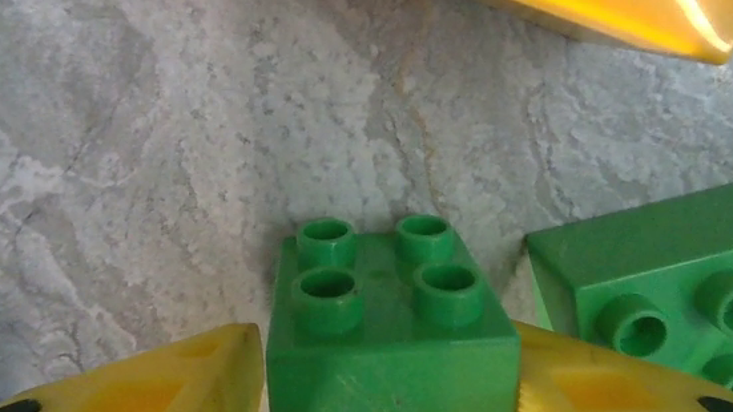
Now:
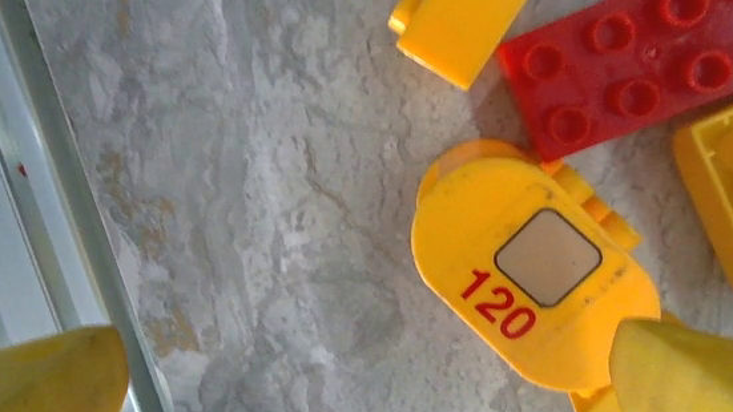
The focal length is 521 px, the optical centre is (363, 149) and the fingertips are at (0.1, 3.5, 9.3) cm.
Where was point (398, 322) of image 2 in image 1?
[142, 48]
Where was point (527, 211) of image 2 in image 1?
out of view
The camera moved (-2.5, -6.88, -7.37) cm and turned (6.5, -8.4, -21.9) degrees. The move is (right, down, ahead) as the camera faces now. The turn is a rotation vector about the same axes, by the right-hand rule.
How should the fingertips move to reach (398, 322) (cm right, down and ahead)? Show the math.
Match in image 1: (142, 48)
Lens distortion: small
Without the rotation = (142, 48) rotated by (-6.5, 8.4, 21.9) degrees = (268, 54)
Shift in y = 54 − 322 = -268 px
Pixels from centre = 54 − 149 = -95 px
Depth = (focal length × move down − pixels from centre × move ahead) ÷ shift = (521 × (-6.88) − (-95) × (-7.37)) ÷ (-268) = (-3584.48 − 700.15) ÷ (-268) = -4284.63 ÷ (-268) = 16.0 cm
Right of the camera = (x − centre x) × depth ÷ focal length = (398 − 363) × 16.0 ÷ 521 = 1.1 cm
Down from the camera = (y − centre y) × depth ÷ focal length = (322 − 149) × 16.0 ÷ 521 = 5.3 cm
From the fingertips = (right, down, depth) − fingertips = (1.1, 5.3, 16.0) − (0.1, 3.5, 9.3) = (1.0, 1.8, 6.7) cm
Between the fingers? no
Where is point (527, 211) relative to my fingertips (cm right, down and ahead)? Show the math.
Match in image 1: out of view, so can't triangulate
Depth by eye ≈ 11.7 cm
Right of the camera = (x − centre x) × depth ÷ focal length = (527 − 363) × 11.7 ÷ 521 = 3.7 cm
Down from the camera = (y − centre y) × depth ÷ focal length = (211 − 149) × 11.7 ÷ 521 = 1.4 cm
From the fingertips = (right, down, depth) − fingertips = (3.7, 1.4, 11.7) − (0.1, 3.5, 9.3) = (3.6, -2.1, 2.4) cm
Between the fingers? no
